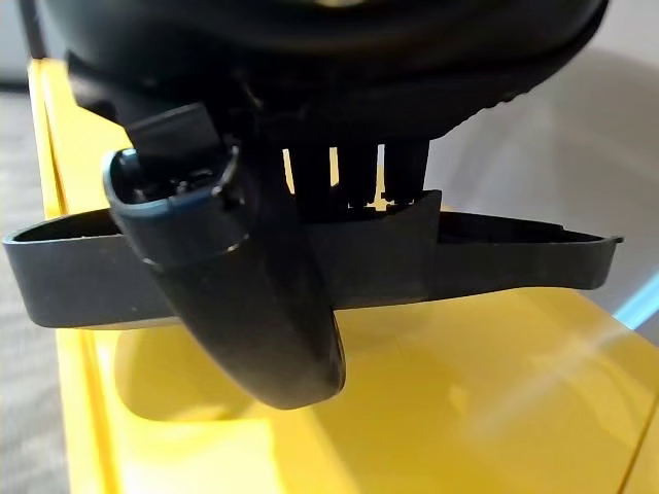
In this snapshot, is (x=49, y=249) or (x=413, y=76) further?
(x=49, y=249)

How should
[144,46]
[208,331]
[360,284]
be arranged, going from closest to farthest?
[144,46] < [208,331] < [360,284]

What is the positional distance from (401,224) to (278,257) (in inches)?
1.58

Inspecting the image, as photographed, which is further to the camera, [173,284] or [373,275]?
[373,275]

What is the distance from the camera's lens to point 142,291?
94 mm

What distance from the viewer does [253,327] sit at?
71mm

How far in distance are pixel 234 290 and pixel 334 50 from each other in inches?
1.83

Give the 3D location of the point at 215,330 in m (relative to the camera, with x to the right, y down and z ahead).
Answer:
(-0.025, 0.016, 0.069)

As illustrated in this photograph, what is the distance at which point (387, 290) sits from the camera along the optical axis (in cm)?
9.5

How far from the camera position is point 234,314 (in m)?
0.068

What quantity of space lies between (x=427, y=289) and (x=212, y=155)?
0.242 feet

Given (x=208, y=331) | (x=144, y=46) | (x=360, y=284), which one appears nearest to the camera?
(x=144, y=46)

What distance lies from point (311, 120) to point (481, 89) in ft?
0.102

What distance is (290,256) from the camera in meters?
0.070

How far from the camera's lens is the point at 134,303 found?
96 mm

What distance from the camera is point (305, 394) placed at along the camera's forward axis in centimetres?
9.2

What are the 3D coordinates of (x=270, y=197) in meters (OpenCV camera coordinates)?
(-0.012, -0.012, 0.062)

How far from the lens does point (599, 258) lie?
126mm

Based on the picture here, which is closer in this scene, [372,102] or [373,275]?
[372,102]

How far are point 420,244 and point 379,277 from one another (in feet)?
0.051

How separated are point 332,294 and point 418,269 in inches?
1.08

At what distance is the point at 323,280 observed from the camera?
87 millimetres

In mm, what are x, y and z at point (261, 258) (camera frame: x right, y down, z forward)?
(-14, 0, 63)
